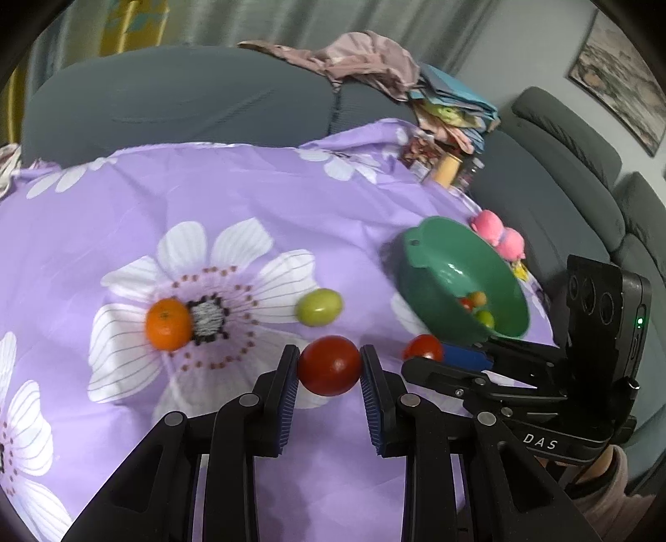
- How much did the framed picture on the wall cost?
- The photo can't show what the picture cost, so I can't tell.
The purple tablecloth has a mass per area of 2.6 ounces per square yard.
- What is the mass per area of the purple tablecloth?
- The purple tablecloth has a mass per area of 2.6 ounces per square yard.
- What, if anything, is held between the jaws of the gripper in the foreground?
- A round red tomato is between the tips of the gripper's jaws.
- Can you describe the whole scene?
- A table with a purple floral cloth stands in front of dark grey sofa seating, with folded cloths on the backrest and a picture on the wall. Small round produce and a green bowl sit on the table. A black gripper reaches in from the bottom of the view, and another black device marked DAS is at the right.
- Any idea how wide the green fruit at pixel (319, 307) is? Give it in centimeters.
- Close to 4.7 centimeters.
